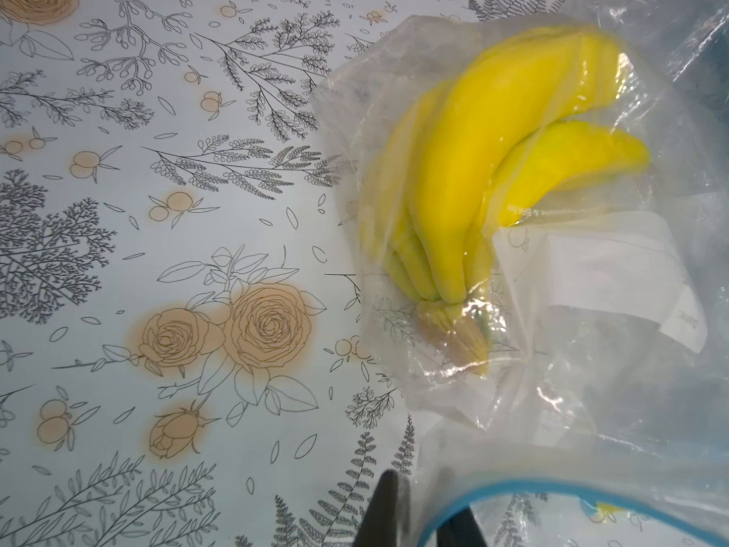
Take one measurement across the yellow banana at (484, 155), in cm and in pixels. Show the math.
Actual size: about 12.7 cm
Edge pixels: (420, 241), (581, 29)
Apparent size = sqrt((581 - 420)^2 + (241 - 29)^2) = 266 px
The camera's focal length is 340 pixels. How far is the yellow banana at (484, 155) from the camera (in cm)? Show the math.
Depth = focal length * actual size / apparent size = 340 * 12.7 / 266 = 16.2 cm
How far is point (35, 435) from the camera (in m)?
0.14
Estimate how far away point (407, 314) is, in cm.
17.8
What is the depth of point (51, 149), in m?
0.17
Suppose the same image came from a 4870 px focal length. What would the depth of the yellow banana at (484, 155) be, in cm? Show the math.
Depth = focal length * actual size / apparent size = 4870 * 12.7 / 266 = 232.5 cm
